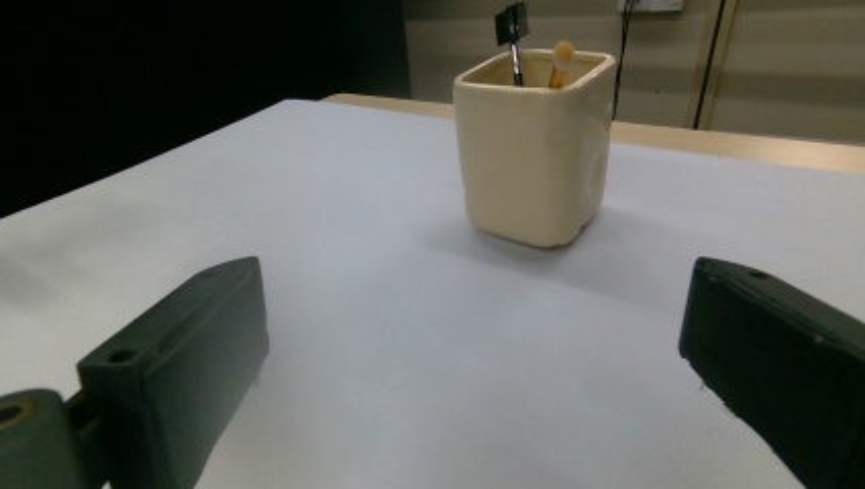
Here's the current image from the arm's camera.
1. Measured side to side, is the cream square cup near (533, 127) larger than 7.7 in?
no
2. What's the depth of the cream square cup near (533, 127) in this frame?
approx. 24.8 cm
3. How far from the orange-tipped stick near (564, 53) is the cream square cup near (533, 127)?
approx. 4.3 cm
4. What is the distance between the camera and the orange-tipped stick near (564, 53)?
approx. 21.6 cm
